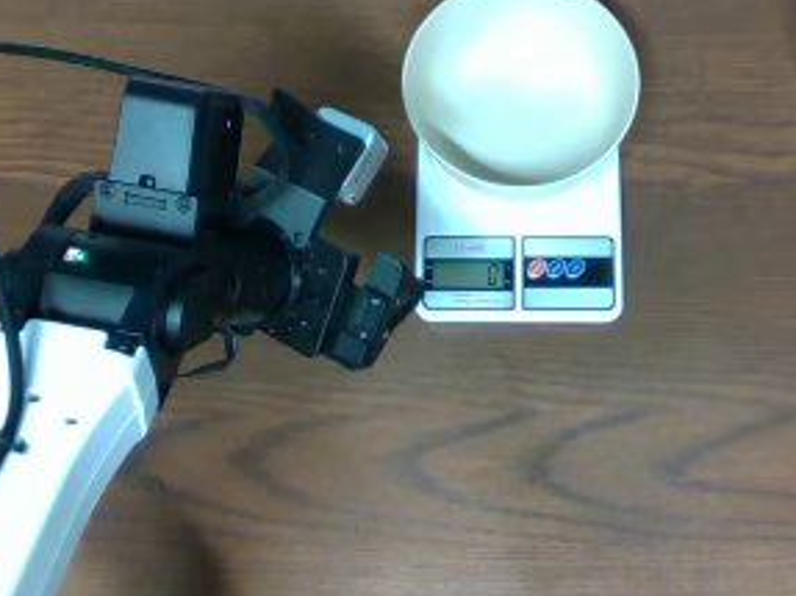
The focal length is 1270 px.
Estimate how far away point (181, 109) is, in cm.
58.3
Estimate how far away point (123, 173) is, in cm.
58.9
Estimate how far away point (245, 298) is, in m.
0.65
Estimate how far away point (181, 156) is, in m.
0.58
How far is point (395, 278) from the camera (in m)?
0.70
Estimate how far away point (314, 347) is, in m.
0.69
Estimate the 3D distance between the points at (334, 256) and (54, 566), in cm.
24.9
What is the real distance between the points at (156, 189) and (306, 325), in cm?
13.9
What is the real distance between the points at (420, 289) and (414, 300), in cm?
0.7
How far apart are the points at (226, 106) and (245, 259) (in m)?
0.08
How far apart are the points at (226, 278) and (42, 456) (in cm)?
17.3
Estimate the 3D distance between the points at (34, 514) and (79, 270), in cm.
11.4
